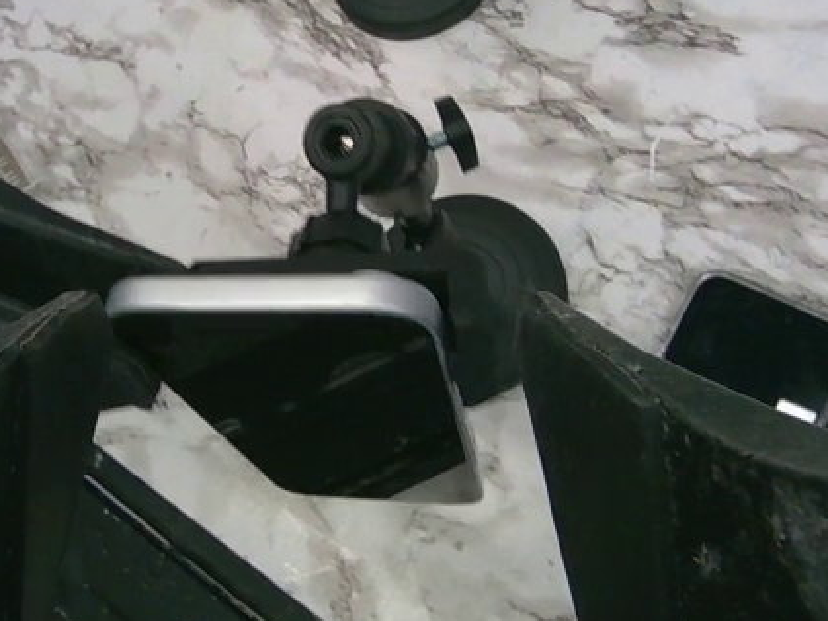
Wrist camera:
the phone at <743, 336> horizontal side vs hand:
right
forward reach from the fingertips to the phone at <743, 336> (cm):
10.8
